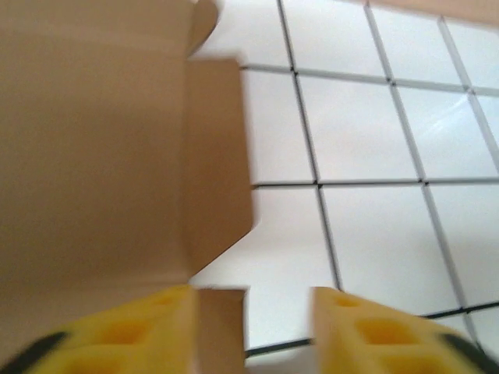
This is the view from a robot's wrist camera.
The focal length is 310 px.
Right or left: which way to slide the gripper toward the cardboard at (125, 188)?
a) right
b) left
b) left

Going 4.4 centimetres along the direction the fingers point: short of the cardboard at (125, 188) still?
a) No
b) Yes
b) Yes

